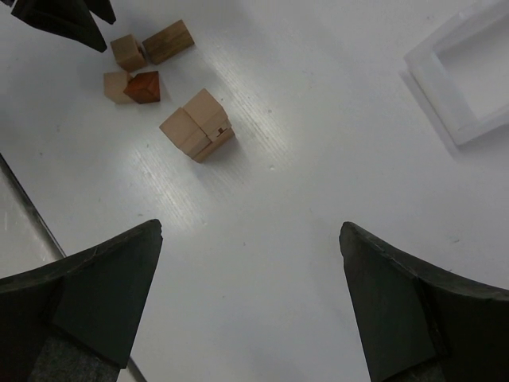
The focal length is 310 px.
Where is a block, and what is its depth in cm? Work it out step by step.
Position in the image: (173, 39)
Edges: (147, 54), (188, 31)
Size in the image = √((188 - 147)² + (54 - 31)²) = 47 px
Physical size ≈ 6.0 cm
Depth = focal length × physical size / size in the image = 310 × 6.0 / 47 = 39.6 cm
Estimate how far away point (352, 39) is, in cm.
39.1
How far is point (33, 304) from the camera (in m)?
0.07
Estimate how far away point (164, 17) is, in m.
0.41
